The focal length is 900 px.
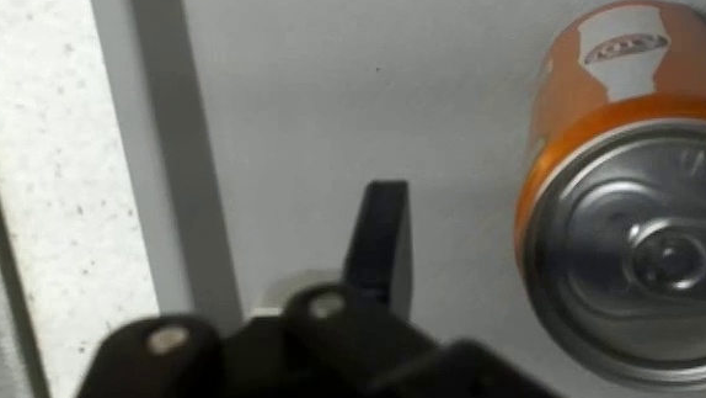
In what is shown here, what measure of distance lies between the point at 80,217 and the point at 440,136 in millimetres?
123

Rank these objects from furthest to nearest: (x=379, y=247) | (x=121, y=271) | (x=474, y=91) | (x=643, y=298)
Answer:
(x=121, y=271), (x=474, y=91), (x=643, y=298), (x=379, y=247)

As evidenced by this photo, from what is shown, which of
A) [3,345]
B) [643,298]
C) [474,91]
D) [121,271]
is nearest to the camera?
[643,298]

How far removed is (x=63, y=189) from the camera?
306mm

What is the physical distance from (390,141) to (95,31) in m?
0.095

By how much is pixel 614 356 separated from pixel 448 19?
0.119 m

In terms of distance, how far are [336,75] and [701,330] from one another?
0.459ft

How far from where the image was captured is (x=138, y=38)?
26.2 cm

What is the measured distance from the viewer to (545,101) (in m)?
0.198

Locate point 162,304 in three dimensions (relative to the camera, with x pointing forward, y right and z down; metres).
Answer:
(0.293, -0.057, 0.032)

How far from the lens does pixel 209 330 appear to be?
115mm

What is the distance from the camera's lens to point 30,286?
1.062 ft

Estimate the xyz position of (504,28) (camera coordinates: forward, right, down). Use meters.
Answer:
(0.249, 0.043, -0.048)

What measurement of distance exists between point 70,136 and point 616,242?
19.6 cm

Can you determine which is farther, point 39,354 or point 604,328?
point 39,354

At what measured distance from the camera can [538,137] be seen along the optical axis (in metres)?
0.178

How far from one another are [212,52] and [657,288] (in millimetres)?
160

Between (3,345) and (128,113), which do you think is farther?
(3,345)

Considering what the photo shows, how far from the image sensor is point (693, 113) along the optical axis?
0.148m

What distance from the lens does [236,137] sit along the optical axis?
0.281 meters

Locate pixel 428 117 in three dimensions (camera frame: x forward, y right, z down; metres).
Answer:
(0.264, 0.023, -0.024)

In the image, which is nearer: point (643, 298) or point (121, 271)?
point (643, 298)

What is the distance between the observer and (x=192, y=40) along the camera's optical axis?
0.272 m
